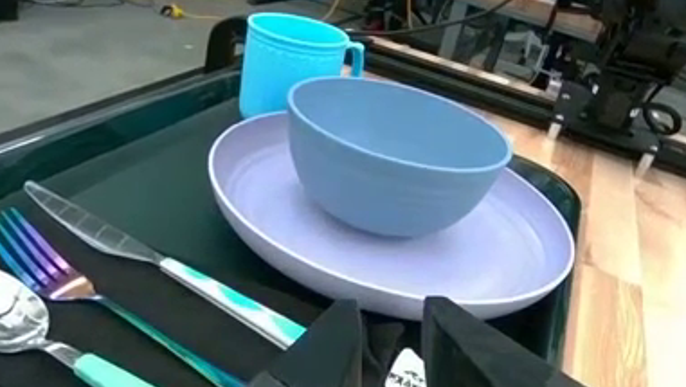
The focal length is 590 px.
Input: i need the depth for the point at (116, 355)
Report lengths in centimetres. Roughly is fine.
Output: About 26 centimetres from the camera.
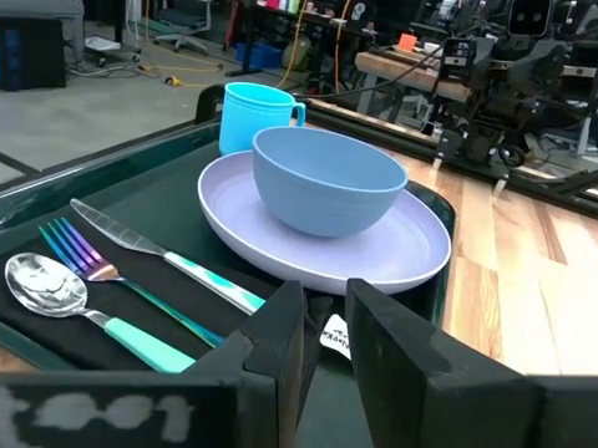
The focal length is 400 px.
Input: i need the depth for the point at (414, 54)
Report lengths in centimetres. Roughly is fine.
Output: About 210 centimetres from the camera.
